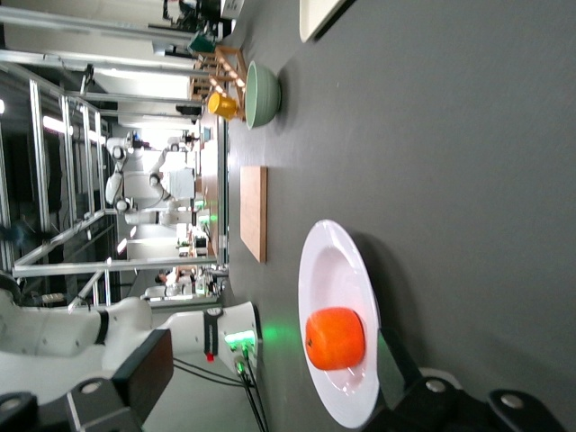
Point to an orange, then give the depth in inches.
(335, 338), 14.2 inches
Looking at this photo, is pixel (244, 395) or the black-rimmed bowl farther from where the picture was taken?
I can't spot any black-rimmed bowl.
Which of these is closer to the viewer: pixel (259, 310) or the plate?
The plate.
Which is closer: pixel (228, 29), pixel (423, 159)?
Pixel (423, 159).
